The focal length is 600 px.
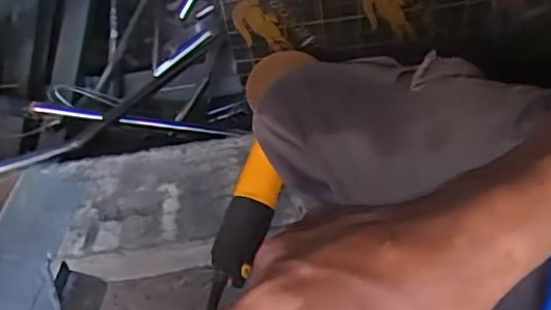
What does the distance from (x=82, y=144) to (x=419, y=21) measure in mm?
502

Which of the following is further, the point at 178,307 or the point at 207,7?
the point at 207,7

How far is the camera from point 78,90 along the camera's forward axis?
1066 mm

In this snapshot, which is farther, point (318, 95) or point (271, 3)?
point (271, 3)

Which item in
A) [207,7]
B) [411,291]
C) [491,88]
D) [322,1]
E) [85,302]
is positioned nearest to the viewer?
[411,291]

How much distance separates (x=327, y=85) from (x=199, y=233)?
32.3 cm

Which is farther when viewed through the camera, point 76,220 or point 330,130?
point 76,220

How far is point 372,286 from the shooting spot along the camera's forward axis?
212 millimetres

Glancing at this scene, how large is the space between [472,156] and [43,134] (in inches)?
29.65

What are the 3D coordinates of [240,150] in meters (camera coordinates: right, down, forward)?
(-0.047, -0.007, 0.849)

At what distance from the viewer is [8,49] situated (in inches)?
45.19

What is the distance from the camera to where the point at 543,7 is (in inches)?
31.54

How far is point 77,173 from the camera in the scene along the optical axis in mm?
850

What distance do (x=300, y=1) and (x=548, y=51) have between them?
1.274 ft

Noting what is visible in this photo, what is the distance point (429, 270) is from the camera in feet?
0.70

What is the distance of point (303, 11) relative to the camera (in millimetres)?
788

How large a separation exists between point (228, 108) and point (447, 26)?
554 mm

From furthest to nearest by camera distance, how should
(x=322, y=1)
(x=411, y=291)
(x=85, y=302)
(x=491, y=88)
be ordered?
(x=322, y=1) > (x=491, y=88) > (x=85, y=302) > (x=411, y=291)

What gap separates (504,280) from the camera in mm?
216

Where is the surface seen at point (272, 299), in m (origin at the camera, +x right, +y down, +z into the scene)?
(0.000, 0.050, 0.219)

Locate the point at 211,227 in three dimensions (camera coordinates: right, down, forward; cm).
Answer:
(-8.0, 9.2, 80.3)

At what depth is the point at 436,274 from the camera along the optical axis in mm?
212

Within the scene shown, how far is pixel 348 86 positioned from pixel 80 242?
434mm
